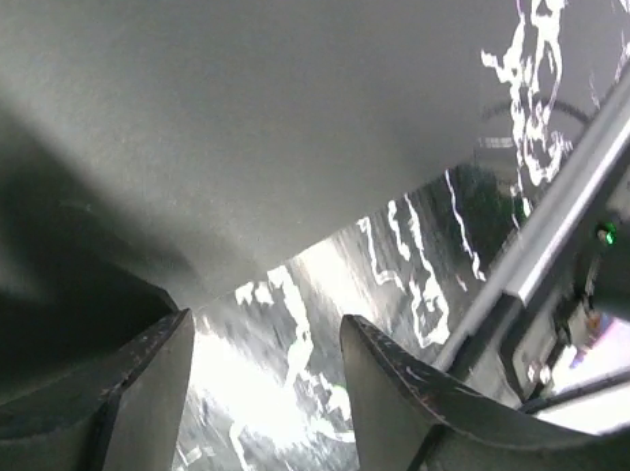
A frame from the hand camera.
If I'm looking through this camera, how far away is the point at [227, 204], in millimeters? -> 150 millimeters or so.
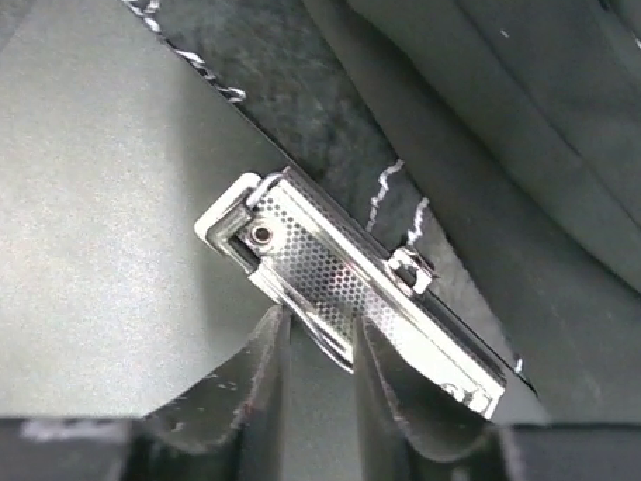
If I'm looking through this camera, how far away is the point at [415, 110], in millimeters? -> 130 millimeters or so.
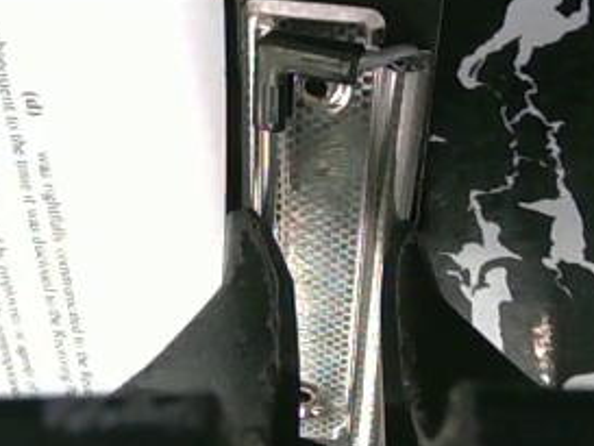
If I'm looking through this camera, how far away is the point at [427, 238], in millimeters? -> 153 millimeters or so.
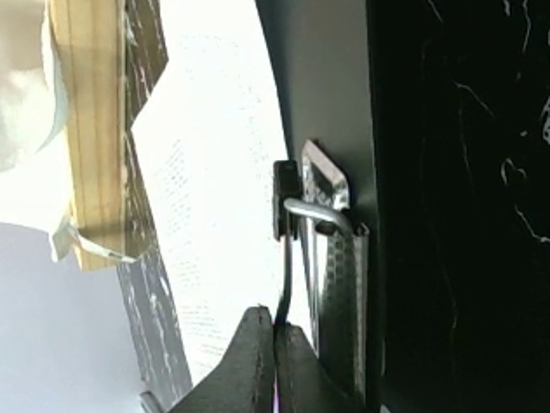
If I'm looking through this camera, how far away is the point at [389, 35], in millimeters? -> 199 millimeters or so.
